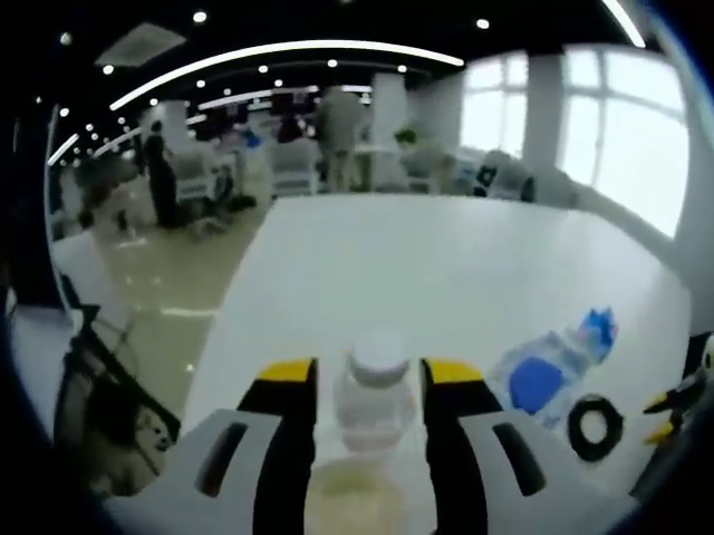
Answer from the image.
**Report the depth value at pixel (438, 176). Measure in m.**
The camera is 2.63 m from pixel (438, 176).

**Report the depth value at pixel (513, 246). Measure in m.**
The camera is 0.60 m from pixel (513, 246).

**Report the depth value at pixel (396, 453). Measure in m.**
The camera is 0.18 m from pixel (396, 453).

